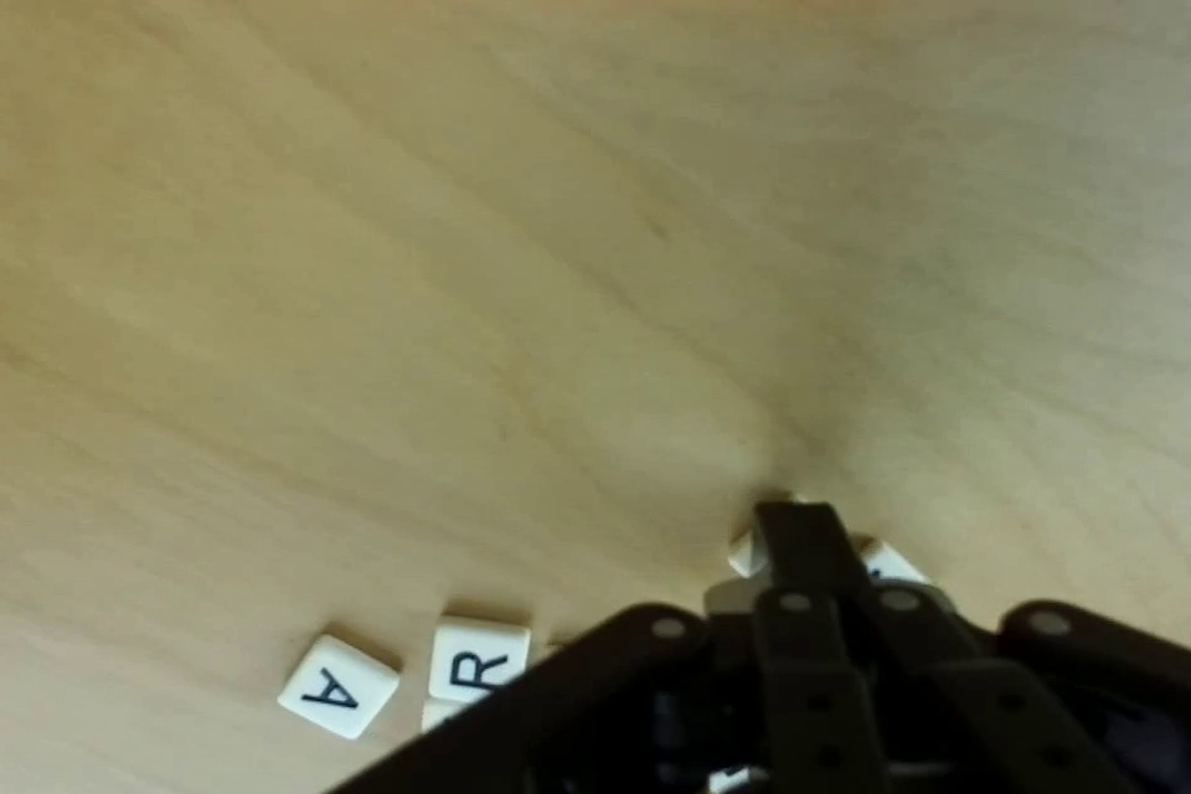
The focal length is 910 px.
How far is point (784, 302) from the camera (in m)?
0.156
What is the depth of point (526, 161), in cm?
14.5
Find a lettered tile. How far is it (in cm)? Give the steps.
Pixel: (340, 686)
Endpoints: (299, 664), (379, 712)
Apparent span = √((379 − 299)² + (712 − 664)²) = 93 px
Actual span ≈ 1.9 cm
Depth = focal length × actual span / apparent span = 910 × 1.9 / 93 = 18.6 cm
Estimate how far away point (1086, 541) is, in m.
0.178
